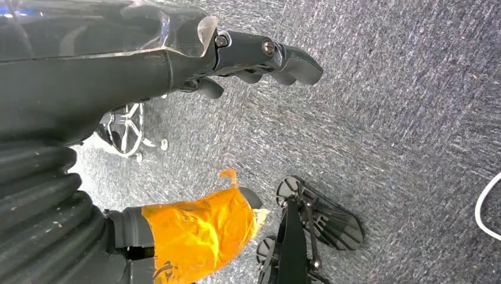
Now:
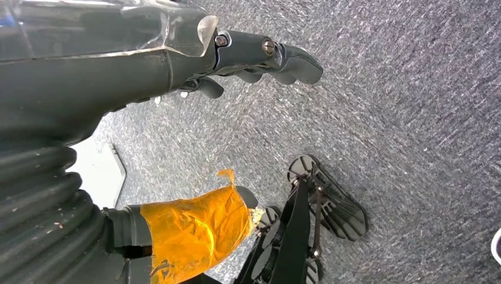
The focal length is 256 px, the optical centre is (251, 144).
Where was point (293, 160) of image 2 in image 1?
[279, 184]
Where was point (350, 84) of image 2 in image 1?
[313, 103]
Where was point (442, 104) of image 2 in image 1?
[394, 101]
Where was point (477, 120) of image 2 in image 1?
[426, 108]
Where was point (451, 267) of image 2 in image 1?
[450, 251]
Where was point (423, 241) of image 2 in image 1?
[417, 232]
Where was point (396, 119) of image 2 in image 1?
[360, 123]
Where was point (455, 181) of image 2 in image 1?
[427, 167]
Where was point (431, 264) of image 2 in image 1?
[432, 253]
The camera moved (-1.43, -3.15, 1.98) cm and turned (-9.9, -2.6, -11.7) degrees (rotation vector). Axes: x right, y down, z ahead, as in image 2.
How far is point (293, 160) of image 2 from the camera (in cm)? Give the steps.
Match in image 1: (279, 184)
Lens distortion: small
Without the rotation = (279, 184) rotated by (9.9, 2.6, 11.7) degrees = (286, 146)
Disparity in y = 146 - 160 = -14 px
Pixels from centre = 146 - 144 = 2 px
Depth = (focal length * move down - pixels from centre * move ahead) / disparity = (256 * (-3.15) - 2 * 1.98) / (-14) = (-806.4 - 3.96) / (-14) = -810.36 / (-14) = 57.9 cm
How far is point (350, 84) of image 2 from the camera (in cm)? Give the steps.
Match in image 1: (313, 103)
Lens distortion: small
Without the rotation = (313, 103) rotated by (9.9, 2.6, 11.7) degrees = (340, 71)
Disparity in y = 71 - 84 = -13 px
Pixels from centre = 71 - 144 = -73 px
Depth = (focal length * move down - pixels from centre * move ahead) / disparity = (256 * (-3.15) - (-73) * 1.98) / (-13) = (-806.4 - (-144.54)) / (-13) = -661.86 / (-13) = 50.9 cm
